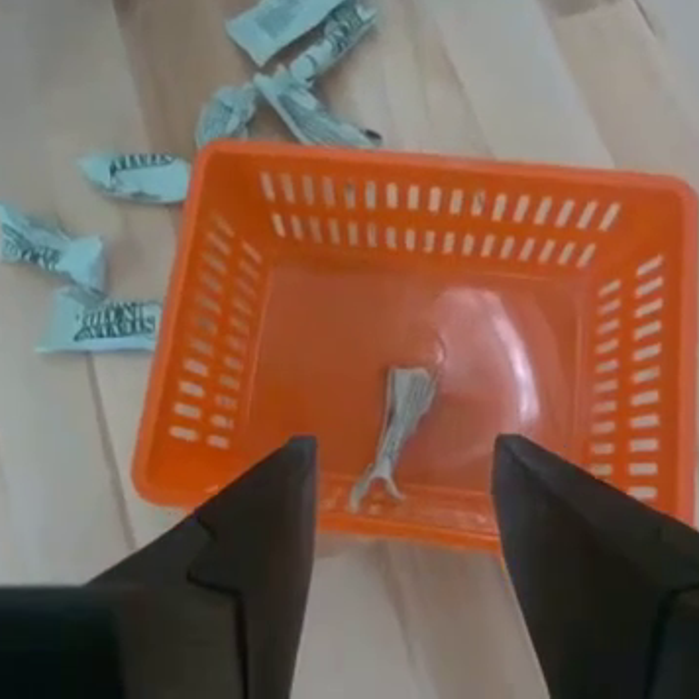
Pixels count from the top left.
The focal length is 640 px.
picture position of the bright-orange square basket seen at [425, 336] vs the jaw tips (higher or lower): Higher
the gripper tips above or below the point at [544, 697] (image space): Above
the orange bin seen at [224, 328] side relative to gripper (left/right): Left
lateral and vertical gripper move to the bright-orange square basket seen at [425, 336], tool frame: Right by 1.9cm; down by 2.4cm
